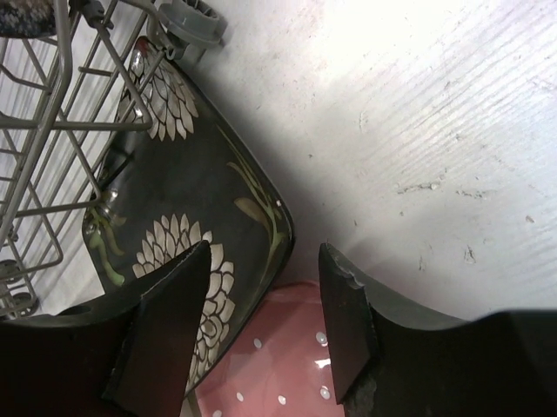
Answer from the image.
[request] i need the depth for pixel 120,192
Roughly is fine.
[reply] About 11 in.
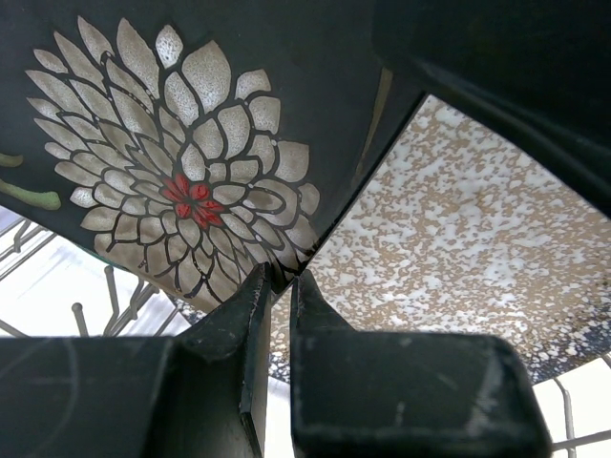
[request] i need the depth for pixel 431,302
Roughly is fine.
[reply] About 9 in.
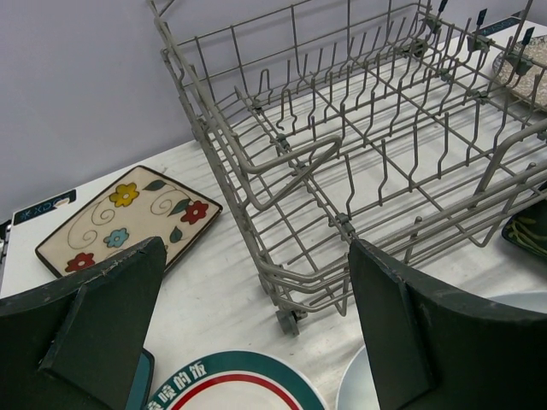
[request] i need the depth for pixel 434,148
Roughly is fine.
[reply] About 20 in.
